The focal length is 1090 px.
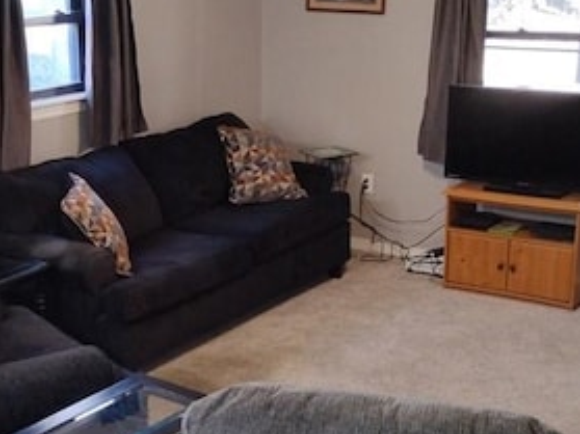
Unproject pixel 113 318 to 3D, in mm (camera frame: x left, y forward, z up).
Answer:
(806, 4902, -465)

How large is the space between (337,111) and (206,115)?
2.77ft

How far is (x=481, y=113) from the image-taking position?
20.7ft

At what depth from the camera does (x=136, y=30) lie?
6243mm

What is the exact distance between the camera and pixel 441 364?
5313 millimetres

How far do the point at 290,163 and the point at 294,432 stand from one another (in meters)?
4.18

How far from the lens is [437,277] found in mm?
6640

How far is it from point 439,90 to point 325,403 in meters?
4.25

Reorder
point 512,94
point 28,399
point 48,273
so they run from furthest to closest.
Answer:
1. point 512,94
2. point 48,273
3. point 28,399

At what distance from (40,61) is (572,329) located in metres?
3.11

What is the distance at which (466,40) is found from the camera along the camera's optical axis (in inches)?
255

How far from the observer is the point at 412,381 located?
5.10m

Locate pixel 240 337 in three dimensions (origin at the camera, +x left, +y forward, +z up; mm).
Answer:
(256, 5586, -621)

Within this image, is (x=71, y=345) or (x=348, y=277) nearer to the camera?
(x=71, y=345)

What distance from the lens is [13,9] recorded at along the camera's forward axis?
17.0ft

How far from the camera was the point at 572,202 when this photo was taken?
6022 millimetres

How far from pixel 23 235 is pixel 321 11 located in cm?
280

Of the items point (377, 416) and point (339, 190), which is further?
point (339, 190)

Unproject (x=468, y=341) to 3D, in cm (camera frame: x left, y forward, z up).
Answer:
(-89, 563, -63)

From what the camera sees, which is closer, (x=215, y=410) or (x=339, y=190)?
(x=215, y=410)

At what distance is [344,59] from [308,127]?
52cm

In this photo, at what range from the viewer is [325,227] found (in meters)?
6.40

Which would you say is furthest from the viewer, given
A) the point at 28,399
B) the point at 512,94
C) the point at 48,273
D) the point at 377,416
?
the point at 512,94
